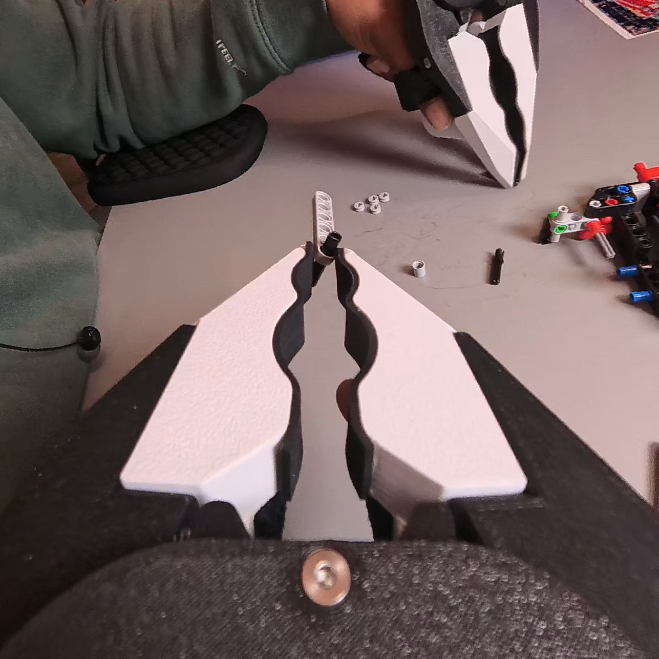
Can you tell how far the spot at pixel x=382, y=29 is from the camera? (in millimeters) 241 millimeters from the camera.
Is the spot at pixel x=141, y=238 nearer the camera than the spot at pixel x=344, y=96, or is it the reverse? The spot at pixel x=141, y=238 sits closer.
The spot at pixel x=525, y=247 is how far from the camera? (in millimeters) The camera is 242 millimeters from the spot at pixel x=525, y=247.
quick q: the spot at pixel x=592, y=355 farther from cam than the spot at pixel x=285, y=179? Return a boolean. false
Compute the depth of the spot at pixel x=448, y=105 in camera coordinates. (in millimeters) About 242 millimeters.
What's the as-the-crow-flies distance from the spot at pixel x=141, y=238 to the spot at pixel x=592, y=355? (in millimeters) Best guess: 334 millimeters.
